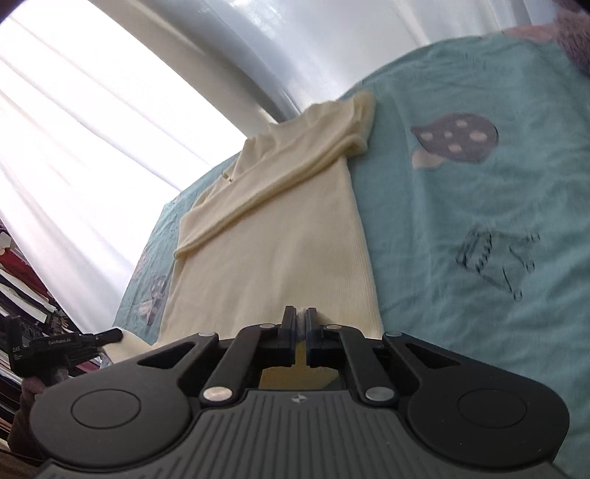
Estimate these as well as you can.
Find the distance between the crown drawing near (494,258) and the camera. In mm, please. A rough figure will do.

140

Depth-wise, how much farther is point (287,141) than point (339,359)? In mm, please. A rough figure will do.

353

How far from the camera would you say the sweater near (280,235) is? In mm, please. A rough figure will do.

304

